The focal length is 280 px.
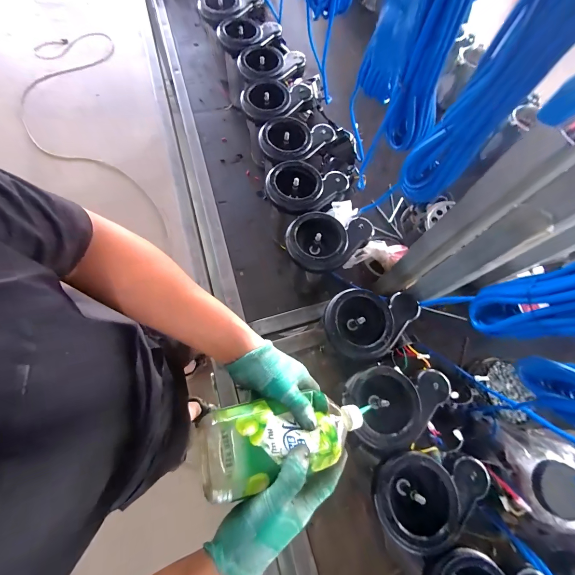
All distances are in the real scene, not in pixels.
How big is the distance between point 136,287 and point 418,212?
1.975 ft

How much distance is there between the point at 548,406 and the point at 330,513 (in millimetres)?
472

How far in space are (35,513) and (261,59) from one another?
0.871 m

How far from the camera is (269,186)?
1.864 ft

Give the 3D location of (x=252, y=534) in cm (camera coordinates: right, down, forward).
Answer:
(-3.4, 24.0, 26.9)

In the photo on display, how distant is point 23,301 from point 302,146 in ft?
1.785

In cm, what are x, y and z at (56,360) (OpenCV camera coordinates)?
(-18.1, 5.7, 21.6)

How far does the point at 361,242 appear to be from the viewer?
1.730 feet

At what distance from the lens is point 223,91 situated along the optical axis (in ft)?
2.885

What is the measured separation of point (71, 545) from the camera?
215 millimetres

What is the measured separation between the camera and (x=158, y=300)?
334 millimetres

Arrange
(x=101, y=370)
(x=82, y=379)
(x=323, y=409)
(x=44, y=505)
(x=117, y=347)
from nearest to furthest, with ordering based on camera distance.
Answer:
(x=44, y=505) → (x=82, y=379) → (x=101, y=370) → (x=117, y=347) → (x=323, y=409)

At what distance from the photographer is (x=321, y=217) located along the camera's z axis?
53.0cm

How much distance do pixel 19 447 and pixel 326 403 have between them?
11.98 inches

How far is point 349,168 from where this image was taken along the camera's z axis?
0.697 metres

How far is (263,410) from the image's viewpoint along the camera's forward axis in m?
0.334

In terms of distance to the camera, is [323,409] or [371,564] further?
[371,564]

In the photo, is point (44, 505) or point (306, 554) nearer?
point (44, 505)

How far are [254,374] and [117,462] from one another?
0.162 m

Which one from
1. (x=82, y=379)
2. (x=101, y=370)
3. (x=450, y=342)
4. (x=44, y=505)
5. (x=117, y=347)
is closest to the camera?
(x=44, y=505)

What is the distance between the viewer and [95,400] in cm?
25.9

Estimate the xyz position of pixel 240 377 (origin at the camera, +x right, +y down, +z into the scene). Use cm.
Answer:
(-6.2, 11.9, 36.8)
